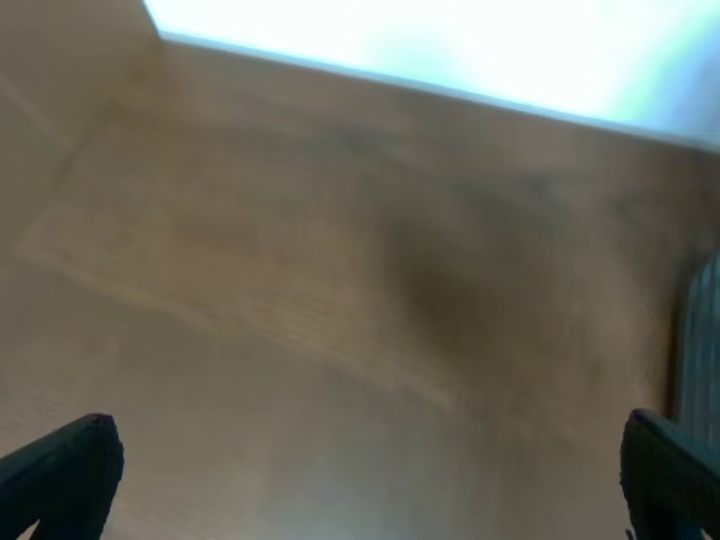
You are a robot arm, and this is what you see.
Is the gap between the camera and the point at column 173, row 143 smaller than 33 in?
yes
How much more depth does the point at column 102, row 260 have than the point at column 497, row 500? In inches, please. A rough figure will do. Number only.
5
At what distance from the camera does the point at column 23, row 231 appear? In inches, please. A rough figure will do. Number only.
21
quick check: the point at column 26, row 485 or the point at column 645, row 26 closer to cam?
point at column 26, row 485
From the camera, how far is the point at column 644, row 305? In inches, please. A rough figure will do. Number only.
18
Any idea how far the point at column 644, row 305 is from the point at column 102, row 260? In inches, please. A rough figure will do. Number only.
22
